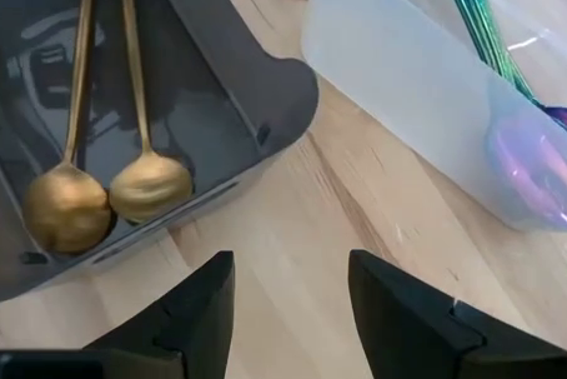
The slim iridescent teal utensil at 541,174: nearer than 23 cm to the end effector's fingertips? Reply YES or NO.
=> YES
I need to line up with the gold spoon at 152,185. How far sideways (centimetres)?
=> 5.9 cm left
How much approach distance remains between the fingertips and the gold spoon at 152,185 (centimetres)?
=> 7.7 cm
